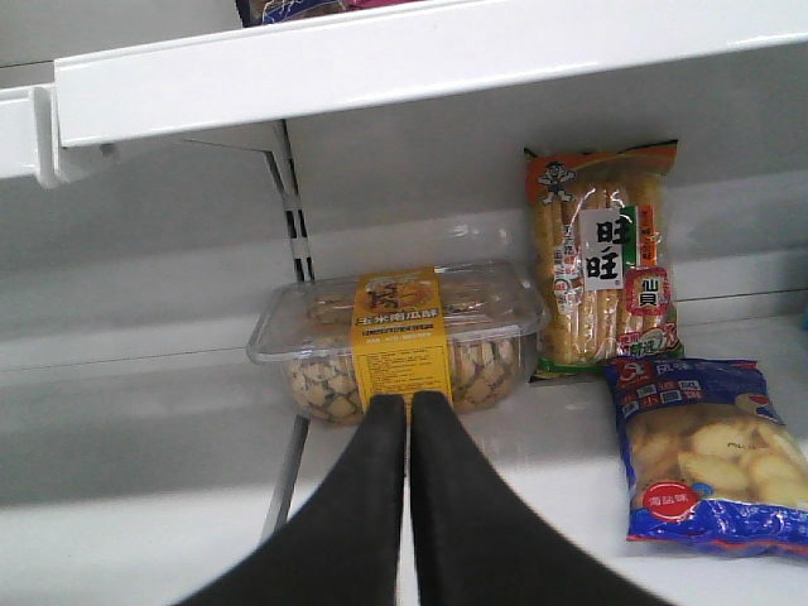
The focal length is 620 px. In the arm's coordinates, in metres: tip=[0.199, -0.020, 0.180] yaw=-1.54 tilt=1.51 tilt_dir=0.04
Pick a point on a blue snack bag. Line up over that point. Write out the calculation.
Blue snack bag: pixel (700, 453)
Where the gripper would land: below the picture
Offset right in the picture ≈ 0.170 m
Offset up in the picture ≈ 0.222 m
Picture right, in the arm's axes = (cos(yaw), sin(yaw)) = (cos(-1.54), sin(-1.54)) = (0.031, -1.000)
Picture up, in the arm's axes = (-sin(yaw), cos(yaw)) = (1.000, 0.031)
Move = offset right × picture right + offset up × picture up = 0.170 × (0.031, -1.000) + 0.222 × (1.000, 0.031) = (0.227, -0.163) m
Target = tip + move = (0.199, -0.020) + (0.227, -0.163) = (0.426, -0.183) m
Distance to move = √(0.227² + (-0.163)²) = 0.279 m
Already lined up (within 0.02 m)? 0.279 ≥ 0.02, so no
